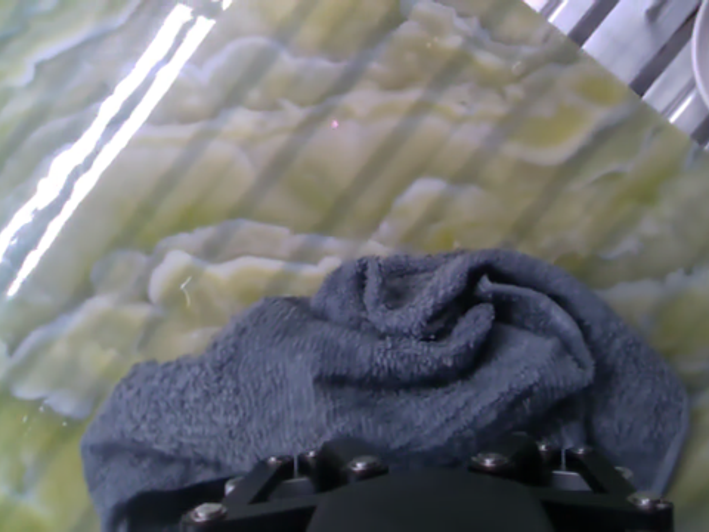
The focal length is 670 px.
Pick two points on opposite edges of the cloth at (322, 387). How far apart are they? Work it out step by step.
Real size ≈ 25.0 cm
Edge pixels: (105, 402), (665, 364)
Apparent size = √((665 - 105)² + (402 - 364)²) = 561 px
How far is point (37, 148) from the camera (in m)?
0.360
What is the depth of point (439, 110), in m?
0.345
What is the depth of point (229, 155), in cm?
35.3
